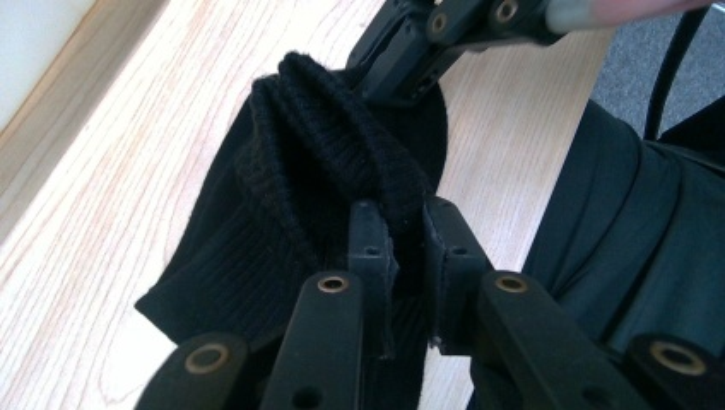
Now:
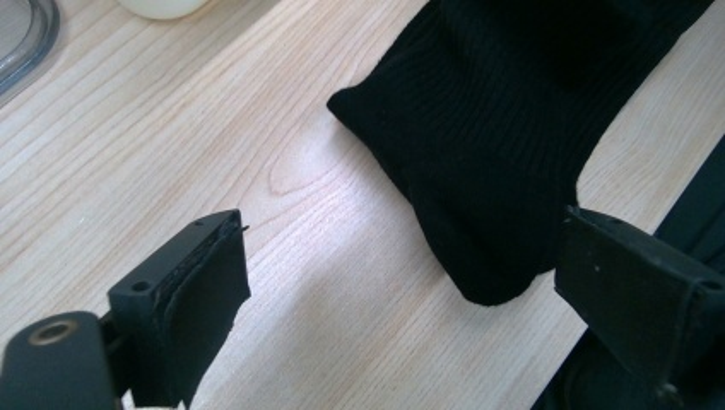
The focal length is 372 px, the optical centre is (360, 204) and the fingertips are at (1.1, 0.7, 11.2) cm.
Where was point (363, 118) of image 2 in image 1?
[174, 326]
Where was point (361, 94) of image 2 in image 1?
[170, 300]
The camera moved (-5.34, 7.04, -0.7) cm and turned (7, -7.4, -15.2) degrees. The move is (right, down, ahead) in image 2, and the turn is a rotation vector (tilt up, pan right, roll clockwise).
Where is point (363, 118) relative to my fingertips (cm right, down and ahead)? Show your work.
In image 1: (174, 326)
Lens distortion: small
With the camera's turn undone = (174, 326) rotated by (-7, 7.4, 15.2) degrees = (194, 322)
Disparity in y = 322 − 118 = 204 px
Pixels from centre = 322 − 204 = 118 px
Depth = (focal length × move down − pixels from centre × move ahead) / disparity = (372 × 7.04 − 118 × (-0.7)) / 204 = (2618.88 − (-82.6)) / 204 = 2701.48 / 204 = 13.2 cm
Right of the camera = (x − centre x) × depth / focal length = (363 − 360) × 13.2 / 372 = 0.1 cm
Down from the camera = (y − centre y) × depth / focal length = (118 − 204) × 13.2 / 372 = -3.1 cm
Offset = (right, down, depth) − fingertips = (0.1, -3.1, 13.2) − (1.1, 0.7, 11.2) = (-1.0, -3.8, 2.0) cm
Would the fingertips close on that exact spot? no
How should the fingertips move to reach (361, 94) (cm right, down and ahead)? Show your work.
In image 1: (170, 300)
Lens distortion: small
With the camera's turn undone = (170, 300) rotated by (-7, 7.4, 15.2) degrees = (199, 296)
Disparity in y = 296 − 94 = 202 px
Pixels from centre = 296 − 204 = 92 px
Depth = (focal length × move down − pixels from centre × move ahead) / disparity = (372 × 7.04 − 92 × (-0.7)) / 202 = (2618.88 − (-64.4)) / 202 = 2683.28 / 202 = 13.3 cm
Right of the camera = (x − centre x) × depth / focal length = (361 − 360) × 13.3 / 372 = 0.0 cm
Down from the camera = (y − centre y) × depth / focal length = (94 − 204) × 13.3 / 372 = -3.9 cm
Offset = (right, down, depth) − fingertips = (0.0, -3.9, 13.3) − (1.1, 0.7, 11.2) = (-1.1, -4.6, 2.1) cm
Would the fingertips close on that exact spot? no
